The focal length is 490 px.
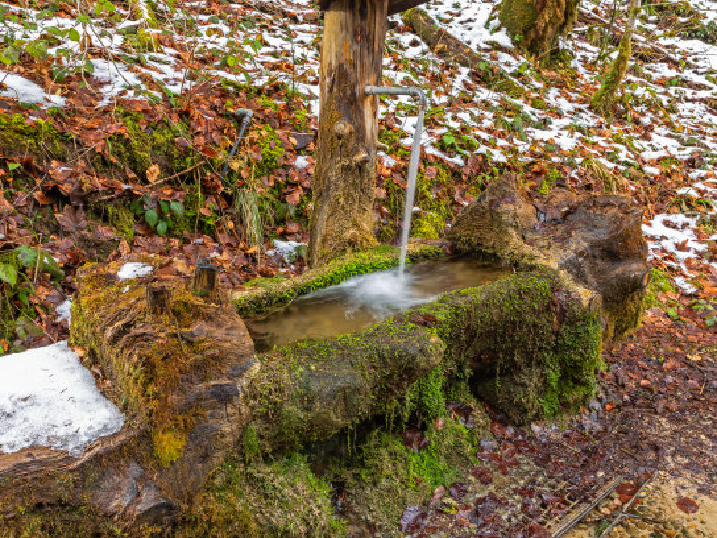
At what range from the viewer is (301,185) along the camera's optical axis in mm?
4895

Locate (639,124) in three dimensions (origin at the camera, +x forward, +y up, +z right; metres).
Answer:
(8.62, 2.50, 4.87)

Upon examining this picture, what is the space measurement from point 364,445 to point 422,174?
359 cm

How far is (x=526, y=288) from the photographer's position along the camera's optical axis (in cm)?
334

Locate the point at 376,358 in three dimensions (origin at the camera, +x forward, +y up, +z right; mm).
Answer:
(2469, -449, 88)

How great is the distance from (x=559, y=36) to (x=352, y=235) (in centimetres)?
786

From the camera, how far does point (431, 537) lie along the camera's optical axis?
8.13ft

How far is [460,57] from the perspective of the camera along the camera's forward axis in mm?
8298

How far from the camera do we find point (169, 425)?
1847 millimetres

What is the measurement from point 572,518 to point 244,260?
3.02 m

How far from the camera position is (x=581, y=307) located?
11.5ft

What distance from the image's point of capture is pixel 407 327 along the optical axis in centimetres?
270

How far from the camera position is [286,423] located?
85.7 inches

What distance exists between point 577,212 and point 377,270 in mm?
1908

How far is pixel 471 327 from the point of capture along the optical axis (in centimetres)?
305

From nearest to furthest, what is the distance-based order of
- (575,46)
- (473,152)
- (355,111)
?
(355,111) → (473,152) → (575,46)

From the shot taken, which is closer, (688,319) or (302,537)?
(302,537)

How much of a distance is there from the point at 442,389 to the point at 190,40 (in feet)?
17.8

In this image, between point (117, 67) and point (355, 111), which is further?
point (117, 67)

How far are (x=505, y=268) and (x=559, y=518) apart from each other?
183 centimetres

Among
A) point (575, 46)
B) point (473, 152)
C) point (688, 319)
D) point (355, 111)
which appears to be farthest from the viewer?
point (575, 46)

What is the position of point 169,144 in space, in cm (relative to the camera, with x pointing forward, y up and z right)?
(435, 112, -171)

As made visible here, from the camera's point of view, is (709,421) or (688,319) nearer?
(709,421)
